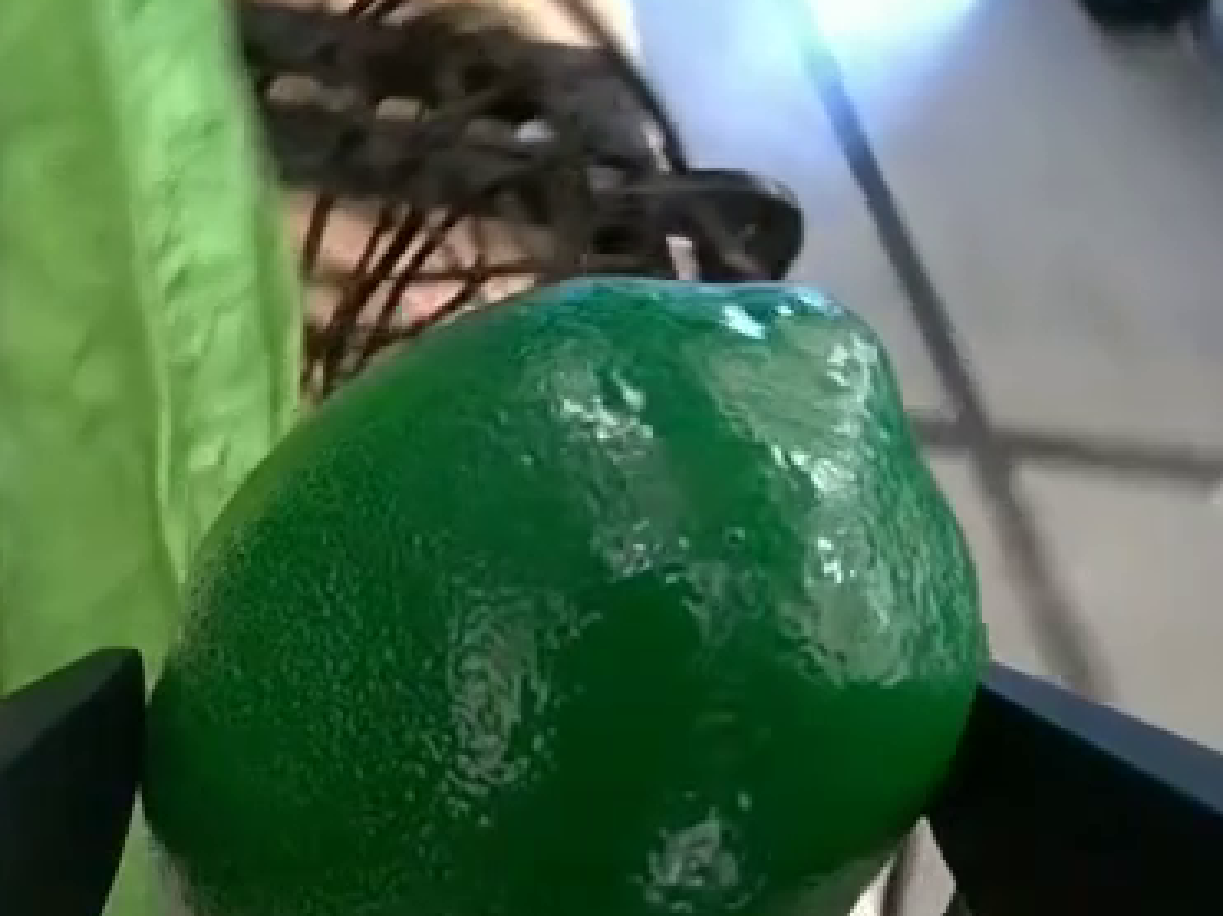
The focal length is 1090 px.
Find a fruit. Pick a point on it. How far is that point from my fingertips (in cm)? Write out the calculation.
Where the fingertips would meet: pixel (562, 723), depth ≈ 10.9 cm
Fruit: pixel (568, 683), depth ≈ 7.7 cm
Ahead = object depth - fingertip depth = 7.7 - 10.9 = -3.2 cm
Right of the fingertips ≈ -0.3 cm
Down from the fingertips ≈ -0.8 cm
Distance = sqrt(ahead^2 + right^2 + down^2) = sqrt((-3.2)^2 + (-0.3)^2 + (-0.8)^2) = 3.3 cm
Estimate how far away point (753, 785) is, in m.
0.078
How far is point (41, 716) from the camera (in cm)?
8.8
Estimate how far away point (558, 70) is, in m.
0.342
